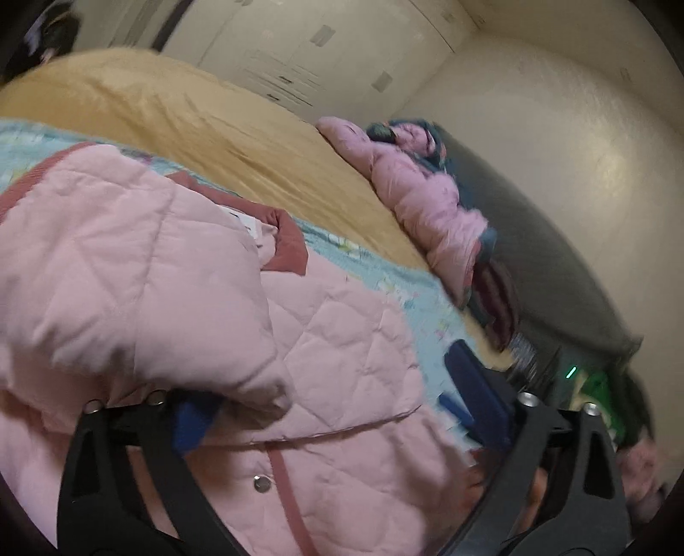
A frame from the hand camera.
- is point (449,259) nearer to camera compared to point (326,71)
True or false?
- true
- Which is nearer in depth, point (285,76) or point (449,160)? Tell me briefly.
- Of point (449,160) and point (285,76), the one nearer the lens is point (449,160).
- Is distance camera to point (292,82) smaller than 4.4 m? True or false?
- true
